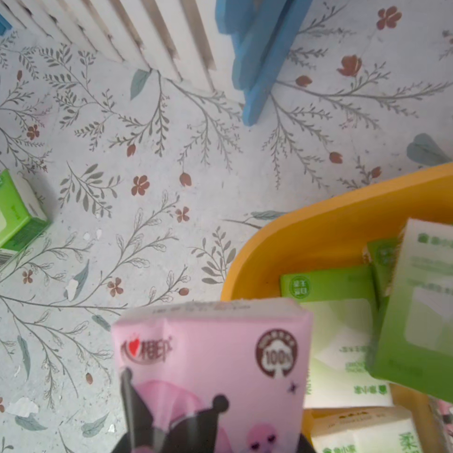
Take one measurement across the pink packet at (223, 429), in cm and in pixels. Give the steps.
True span ≈ 4.1 cm
Edges: (128, 432), (299, 428)
Span in the image = √((299 - 128)² + (432 - 428)²) = 171 px
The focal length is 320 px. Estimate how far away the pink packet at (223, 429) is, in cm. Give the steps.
Depth = focal length × true span / span in the image = 320 × 4.1 / 171 = 7.7 cm
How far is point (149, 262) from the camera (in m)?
0.249
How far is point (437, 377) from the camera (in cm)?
13.8
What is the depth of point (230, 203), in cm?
23.8
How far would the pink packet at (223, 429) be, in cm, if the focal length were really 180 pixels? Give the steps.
Depth = focal length × true span / span in the image = 180 × 4.1 / 171 = 4.3 cm
